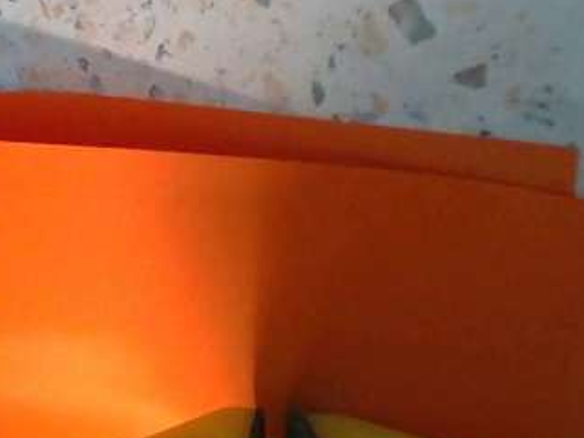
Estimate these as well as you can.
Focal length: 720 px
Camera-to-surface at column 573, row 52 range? 61 millimetres from the camera.
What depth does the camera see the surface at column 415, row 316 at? Approximately 75 millimetres.
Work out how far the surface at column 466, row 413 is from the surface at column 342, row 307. It comes to 17 millimetres.
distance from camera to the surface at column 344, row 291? 77 millimetres from the camera.
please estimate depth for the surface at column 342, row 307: Its depth is about 78 millimetres.
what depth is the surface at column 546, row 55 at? Approximately 62 millimetres.
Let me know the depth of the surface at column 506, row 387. It's roughly 73 millimetres from the lens.
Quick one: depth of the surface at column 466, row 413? The depth is 77 millimetres.
